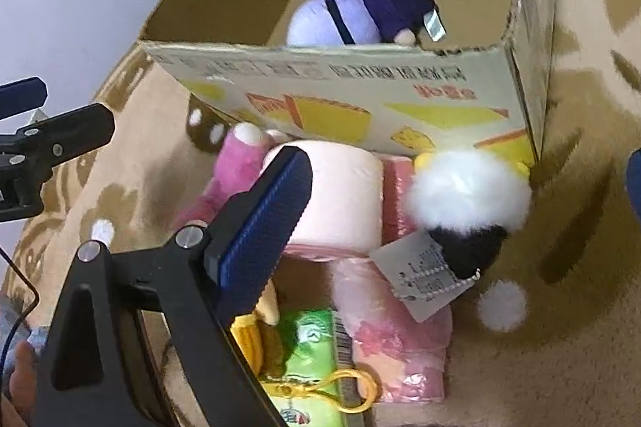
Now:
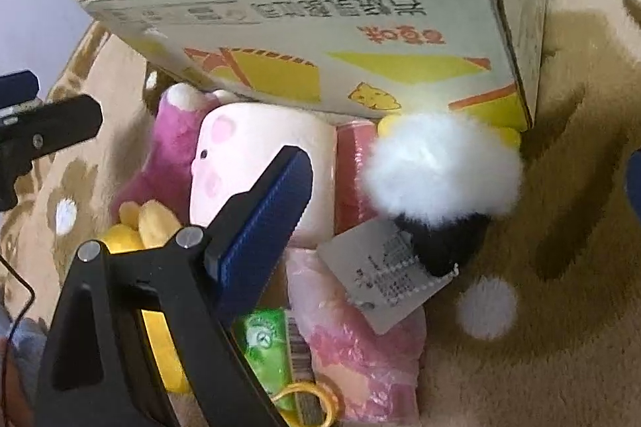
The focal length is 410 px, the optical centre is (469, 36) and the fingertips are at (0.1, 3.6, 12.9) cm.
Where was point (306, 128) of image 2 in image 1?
[362, 162]
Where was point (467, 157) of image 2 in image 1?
[489, 184]
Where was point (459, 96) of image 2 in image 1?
[483, 138]
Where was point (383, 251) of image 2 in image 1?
[419, 259]
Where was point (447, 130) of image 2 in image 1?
[474, 163]
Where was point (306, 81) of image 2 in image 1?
[356, 125]
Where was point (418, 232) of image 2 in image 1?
[449, 242]
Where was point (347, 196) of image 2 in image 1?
[389, 216]
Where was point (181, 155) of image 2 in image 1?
[244, 182]
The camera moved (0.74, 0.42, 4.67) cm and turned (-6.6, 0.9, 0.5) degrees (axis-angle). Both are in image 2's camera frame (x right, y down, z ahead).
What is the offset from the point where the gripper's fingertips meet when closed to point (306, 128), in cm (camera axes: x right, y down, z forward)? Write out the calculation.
In image 1: (362, 162)
Lens distortion: too large to triangulate
Depth by eye ≈ 14.2 cm
Right of the camera ≈ -6.1 cm
Down from the camera ≈ 3.4 cm
Offset = (right, down, depth) - fingertips = (-6.1, 3.4, 14.2) - (0.1, 3.6, 12.9) = (-6.2, -0.2, 1.3) cm
Would closing now pinch that exact spot? no
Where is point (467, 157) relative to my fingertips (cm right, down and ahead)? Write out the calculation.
In image 1: (489, 184)
Lens distortion: too large to triangulate
Depth by eye ≈ 13.4 cm
Right of the camera = (x - centre x) * depth / focal length = (467 - 469) * 13.4 / 410 = -0.1 cm
Down from the camera = (y - centre y) * depth / focal length = (157 - 36) * 13.4 / 410 = 4.0 cm
Offset = (right, down, depth) - fingertips = (-0.1, 4.0, 13.4) - (0.1, 3.6, 12.9) = (-0.2, 0.4, 0.5) cm
Would closing now pinch that exact spot? yes
